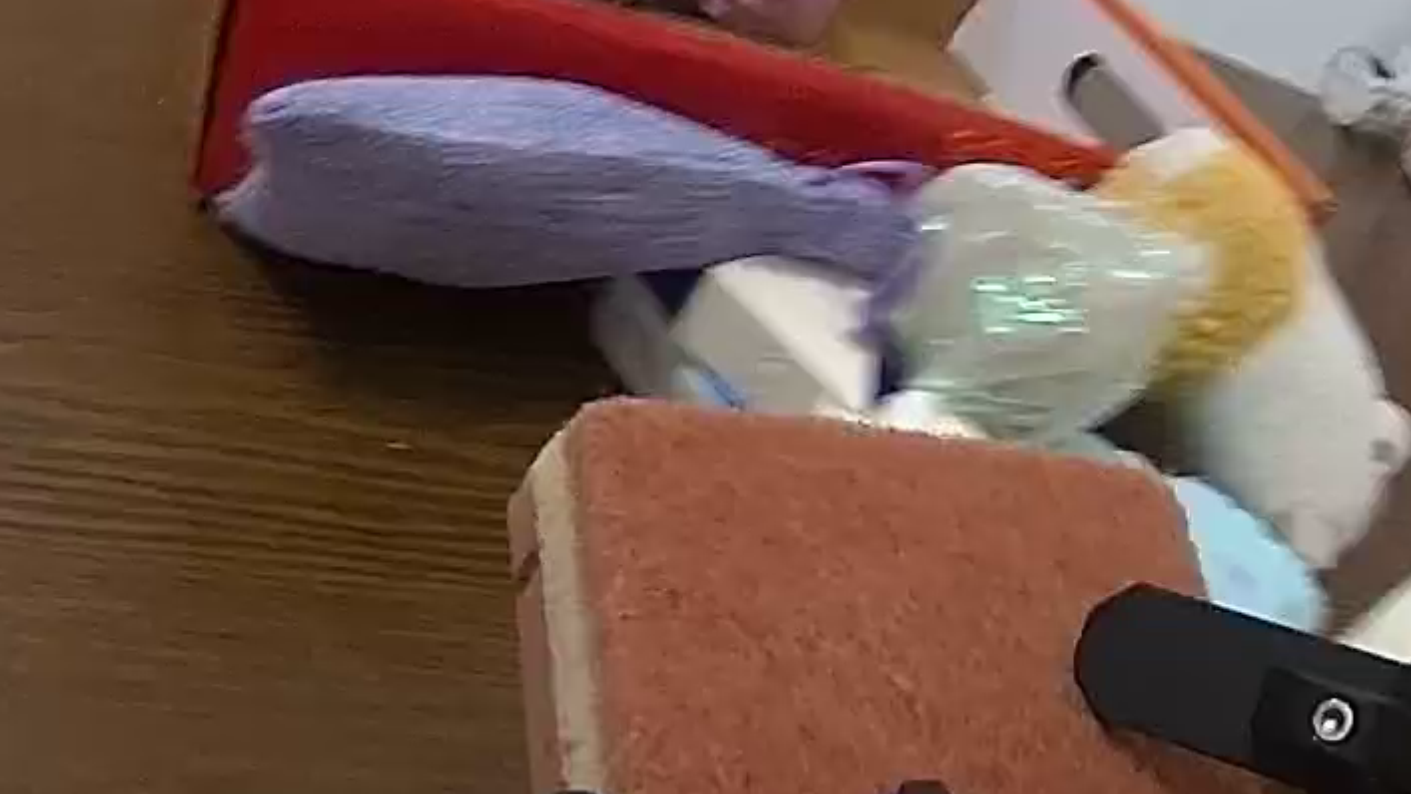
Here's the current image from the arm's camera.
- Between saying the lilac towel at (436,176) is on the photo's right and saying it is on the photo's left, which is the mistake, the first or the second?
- the first
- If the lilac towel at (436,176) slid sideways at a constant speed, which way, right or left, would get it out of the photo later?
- right
